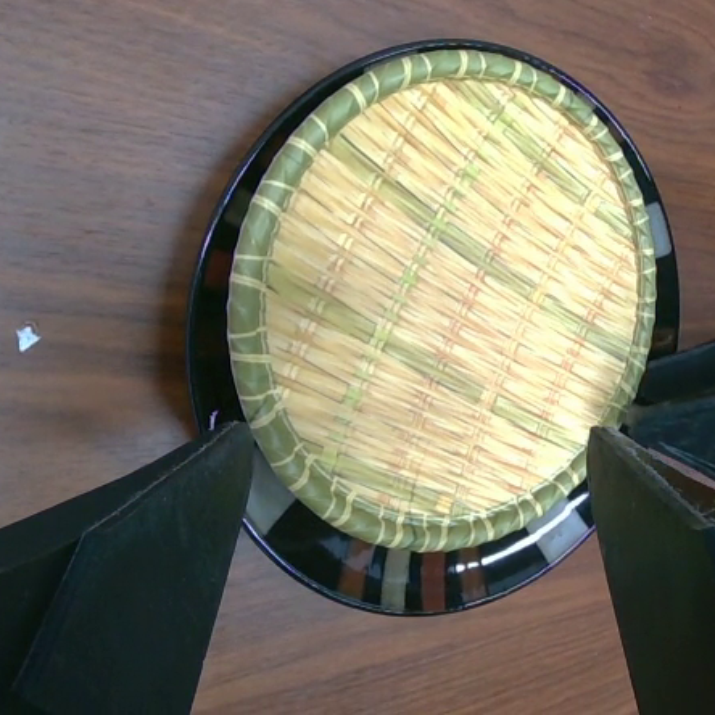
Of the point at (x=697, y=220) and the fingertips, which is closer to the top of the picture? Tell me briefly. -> The point at (x=697, y=220) is closer to the top edge than the fingertips.
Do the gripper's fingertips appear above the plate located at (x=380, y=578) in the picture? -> Yes.
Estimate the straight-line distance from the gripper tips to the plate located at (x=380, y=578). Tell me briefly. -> Around 0.115 meters to the plate located at (x=380, y=578).
